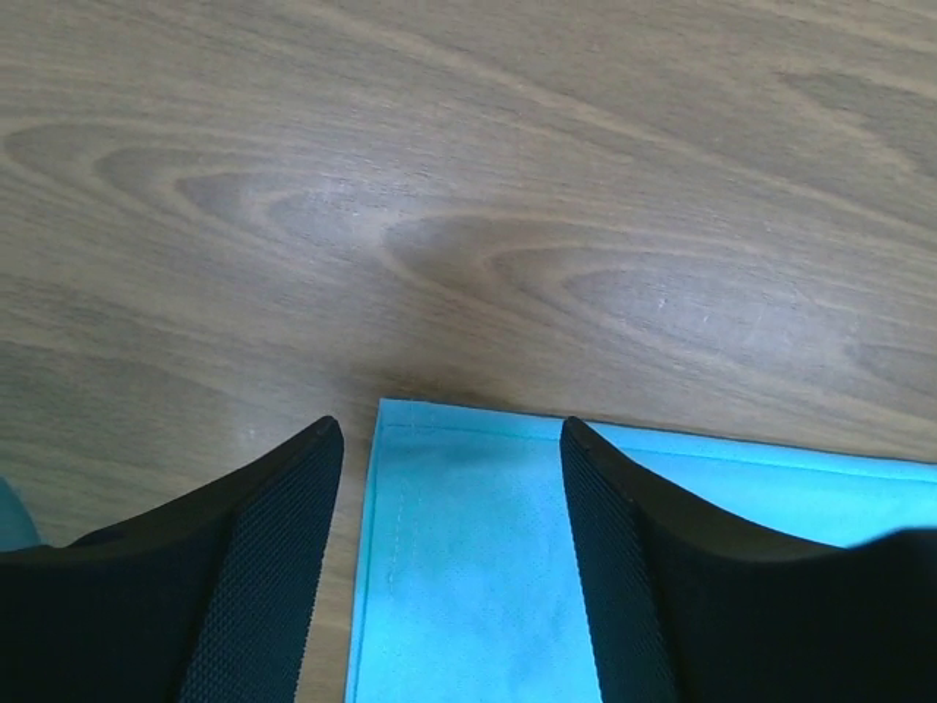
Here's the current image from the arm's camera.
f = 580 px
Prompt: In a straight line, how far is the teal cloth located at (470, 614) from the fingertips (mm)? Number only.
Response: 81

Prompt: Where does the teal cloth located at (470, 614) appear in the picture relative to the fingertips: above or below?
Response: below

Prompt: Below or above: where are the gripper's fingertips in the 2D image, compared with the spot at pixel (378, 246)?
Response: below

